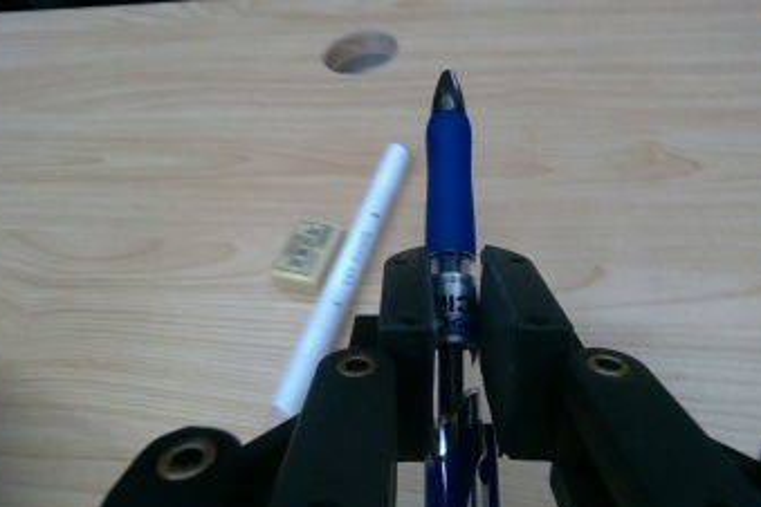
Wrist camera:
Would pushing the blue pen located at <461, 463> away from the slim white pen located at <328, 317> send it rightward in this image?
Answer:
yes
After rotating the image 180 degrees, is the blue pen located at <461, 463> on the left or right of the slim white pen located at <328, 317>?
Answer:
left
